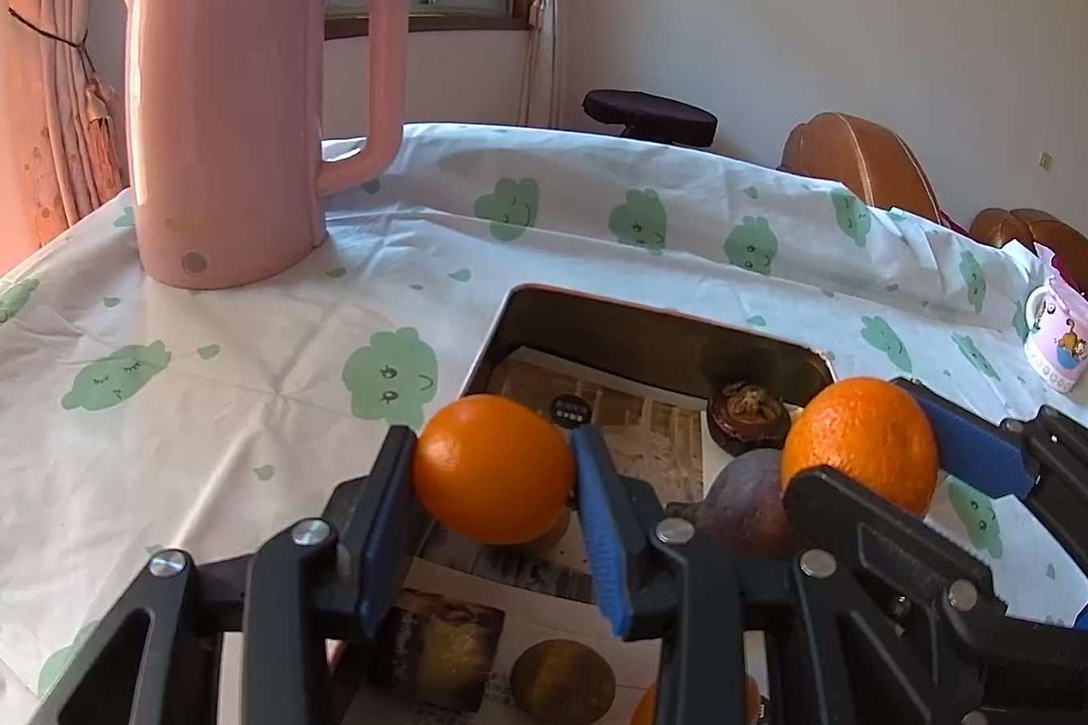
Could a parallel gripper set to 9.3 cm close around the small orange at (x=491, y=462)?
Yes
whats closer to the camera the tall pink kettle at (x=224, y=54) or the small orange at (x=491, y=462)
small orange
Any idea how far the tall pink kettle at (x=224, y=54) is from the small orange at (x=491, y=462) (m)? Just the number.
0.252
